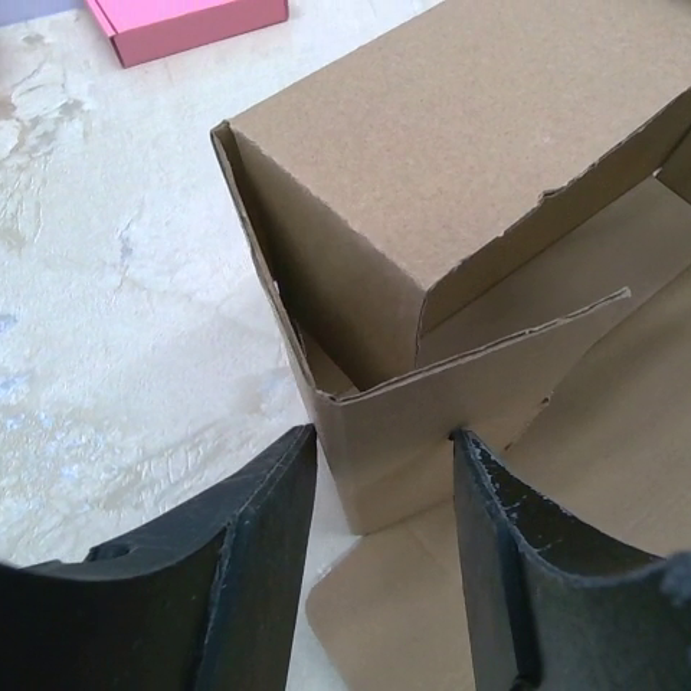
How far do the fingertips need to slide left or right to match up with the paper box at (148, 29)?
About 17.0 centimeters to the left, I think.
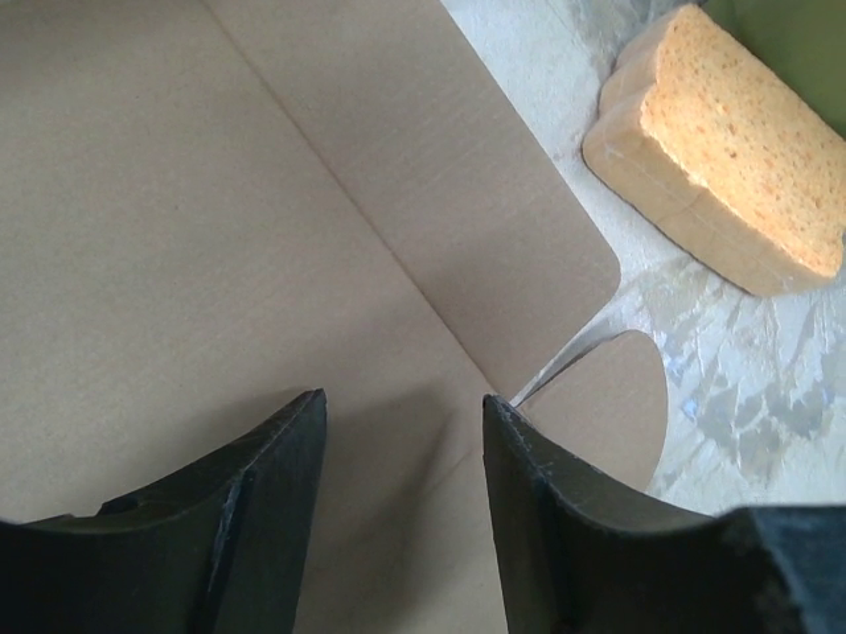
How far do the fingertips need to slide left or right to match up with the cardboard at (221, 247)?
About 5.2 centimeters to the left, I think.
